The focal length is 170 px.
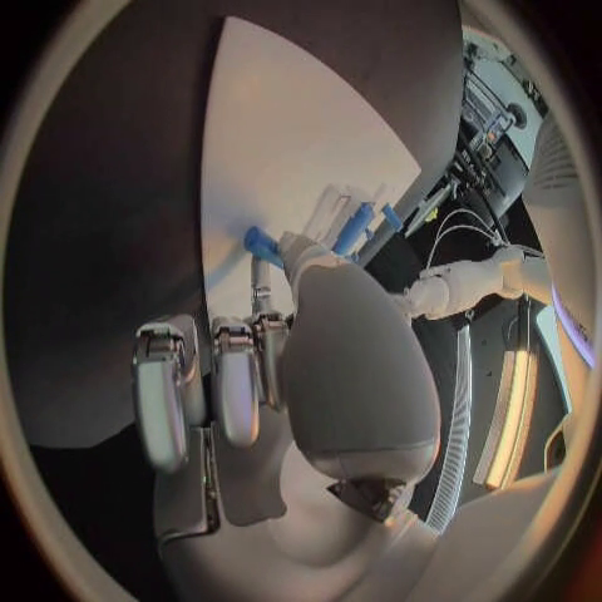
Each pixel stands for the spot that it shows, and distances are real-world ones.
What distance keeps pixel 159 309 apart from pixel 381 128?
0.229 m

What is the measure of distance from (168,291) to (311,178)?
0.426 feet

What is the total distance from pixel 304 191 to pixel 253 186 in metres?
0.047

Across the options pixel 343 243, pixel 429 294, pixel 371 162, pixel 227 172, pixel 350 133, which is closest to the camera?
pixel 227 172

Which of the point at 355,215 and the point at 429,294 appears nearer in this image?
the point at 355,215

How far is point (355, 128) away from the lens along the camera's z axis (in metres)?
0.098

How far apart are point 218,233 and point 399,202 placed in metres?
0.402

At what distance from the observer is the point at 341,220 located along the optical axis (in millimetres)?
169

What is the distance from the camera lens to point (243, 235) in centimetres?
11.9

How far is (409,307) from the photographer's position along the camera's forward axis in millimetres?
370

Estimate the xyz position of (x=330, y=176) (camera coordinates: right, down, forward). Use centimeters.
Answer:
(2.9, -8.4, 12.7)

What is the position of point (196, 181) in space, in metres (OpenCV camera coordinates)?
(-0.051, -0.048, 0.068)

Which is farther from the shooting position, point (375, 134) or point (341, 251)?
point (341, 251)

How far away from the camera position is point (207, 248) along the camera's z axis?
10.3 cm

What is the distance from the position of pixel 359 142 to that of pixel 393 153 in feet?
0.263

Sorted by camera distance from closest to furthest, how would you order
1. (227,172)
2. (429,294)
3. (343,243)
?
(227,172) → (343,243) → (429,294)

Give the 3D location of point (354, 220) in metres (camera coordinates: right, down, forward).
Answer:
(0.062, -0.069, 0.168)

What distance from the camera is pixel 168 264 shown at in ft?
0.297

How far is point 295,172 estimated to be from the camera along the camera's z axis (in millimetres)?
103

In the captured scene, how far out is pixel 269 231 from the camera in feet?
0.441

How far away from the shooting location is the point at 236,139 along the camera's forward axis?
6.4 cm

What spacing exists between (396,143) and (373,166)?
4.1 cm
